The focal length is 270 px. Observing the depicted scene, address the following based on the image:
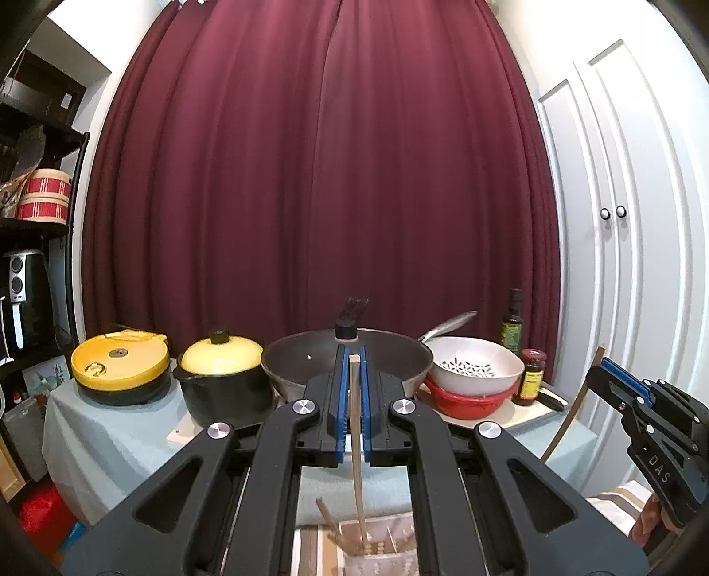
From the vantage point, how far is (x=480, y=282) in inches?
35.30

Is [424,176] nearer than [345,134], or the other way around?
[345,134]

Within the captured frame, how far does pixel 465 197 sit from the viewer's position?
84.7 cm

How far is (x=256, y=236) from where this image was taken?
807 mm

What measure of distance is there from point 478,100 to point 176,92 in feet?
3.849

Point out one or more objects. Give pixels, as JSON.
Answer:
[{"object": "wooden chopstick", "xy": [356, 465]}]

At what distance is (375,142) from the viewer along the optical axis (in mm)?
769

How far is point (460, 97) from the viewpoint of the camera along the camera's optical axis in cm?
80.2

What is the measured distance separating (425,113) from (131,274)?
119.4 cm

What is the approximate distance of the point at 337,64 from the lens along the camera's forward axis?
0.711 metres

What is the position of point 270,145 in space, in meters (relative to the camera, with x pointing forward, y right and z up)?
(0.769, -0.272, 0.453)

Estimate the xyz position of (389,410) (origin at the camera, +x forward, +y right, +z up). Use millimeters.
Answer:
(79, 11, -39)

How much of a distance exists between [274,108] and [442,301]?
0.870 metres

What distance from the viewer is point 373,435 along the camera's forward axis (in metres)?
0.073

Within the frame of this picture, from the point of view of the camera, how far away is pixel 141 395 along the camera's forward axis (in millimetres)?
438

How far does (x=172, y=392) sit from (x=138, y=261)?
52.5cm

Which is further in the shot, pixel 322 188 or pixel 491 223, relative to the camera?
pixel 491 223
